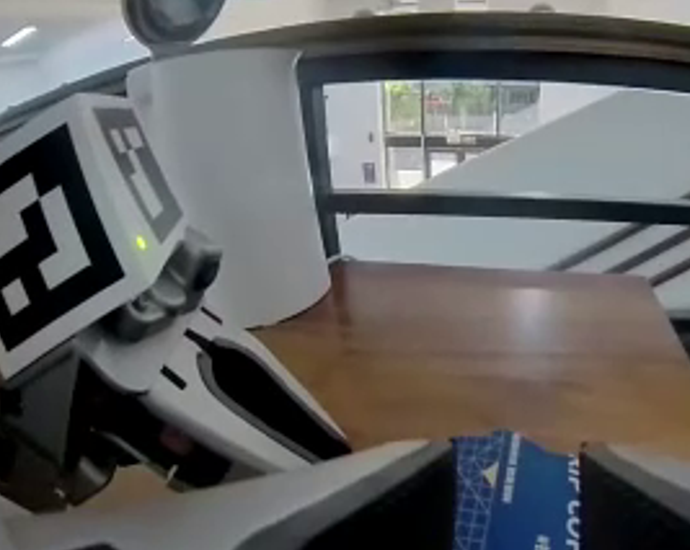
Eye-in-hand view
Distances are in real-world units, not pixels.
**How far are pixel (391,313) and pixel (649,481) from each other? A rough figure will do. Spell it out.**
Three hundred thirteen millimetres.

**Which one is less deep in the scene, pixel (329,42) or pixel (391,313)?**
Pixel (391,313).

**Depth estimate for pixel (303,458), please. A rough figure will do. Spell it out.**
One hundred seventy-three millimetres.

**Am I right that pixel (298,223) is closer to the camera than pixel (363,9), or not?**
Yes.

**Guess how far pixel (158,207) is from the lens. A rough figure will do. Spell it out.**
One hundred sixty-eight millimetres.

